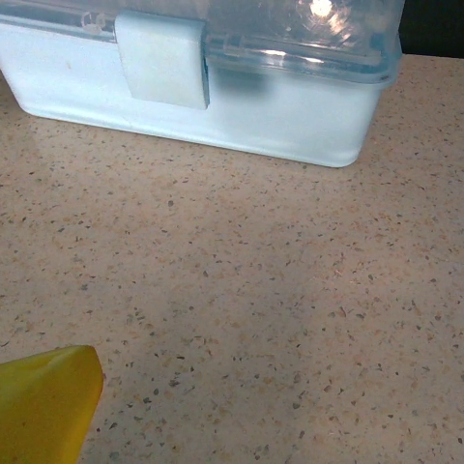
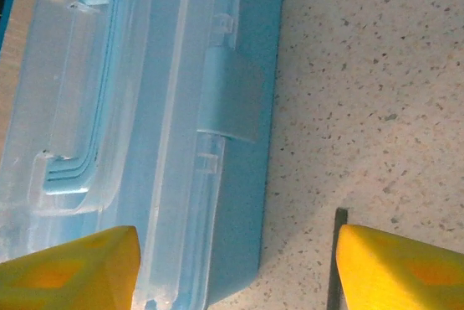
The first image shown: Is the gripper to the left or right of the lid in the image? Left.
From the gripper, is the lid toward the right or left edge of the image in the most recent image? Left.
